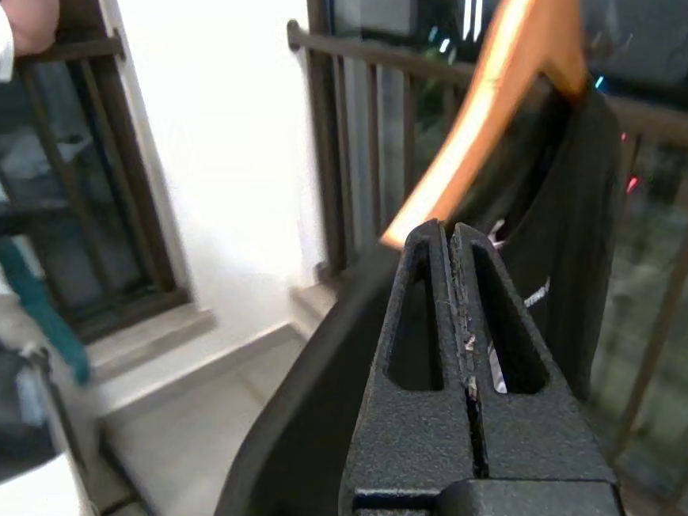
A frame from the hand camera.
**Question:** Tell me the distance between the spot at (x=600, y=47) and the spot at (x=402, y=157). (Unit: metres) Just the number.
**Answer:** 0.526

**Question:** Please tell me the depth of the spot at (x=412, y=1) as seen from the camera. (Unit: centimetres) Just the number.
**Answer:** 102.0

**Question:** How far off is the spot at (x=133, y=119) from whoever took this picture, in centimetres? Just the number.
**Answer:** 133.7

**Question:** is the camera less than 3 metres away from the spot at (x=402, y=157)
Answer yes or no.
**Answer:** yes

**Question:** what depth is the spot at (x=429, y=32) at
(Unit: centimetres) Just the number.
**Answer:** 101.1

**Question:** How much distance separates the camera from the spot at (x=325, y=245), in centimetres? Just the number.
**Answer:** 170.2

